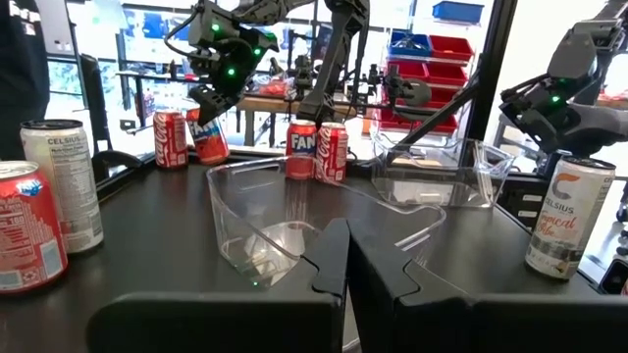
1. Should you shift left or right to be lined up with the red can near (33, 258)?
left
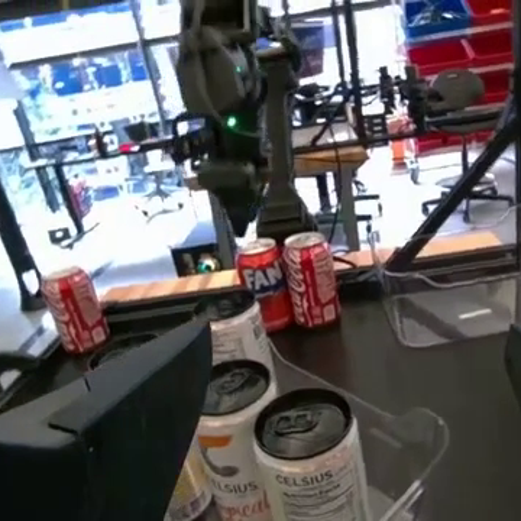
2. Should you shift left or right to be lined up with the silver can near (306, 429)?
left
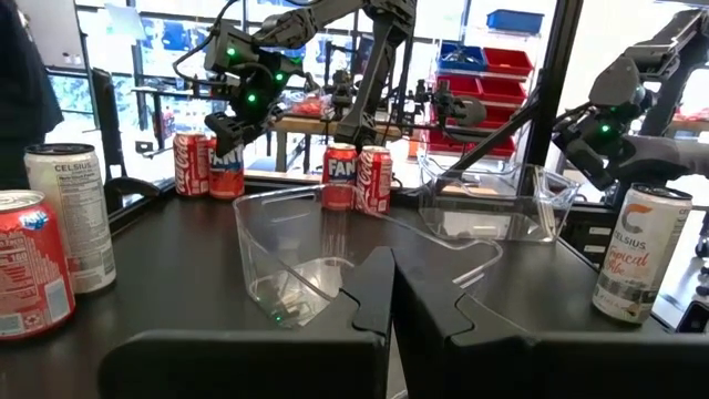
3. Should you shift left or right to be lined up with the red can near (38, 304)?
left
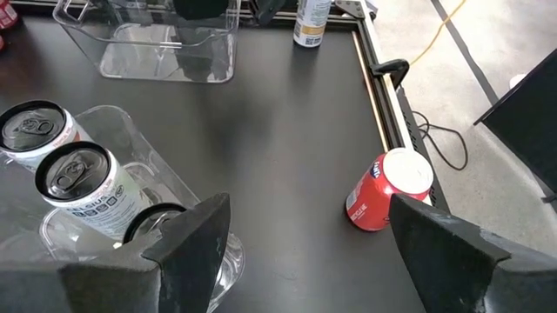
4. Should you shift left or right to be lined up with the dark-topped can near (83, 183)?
left
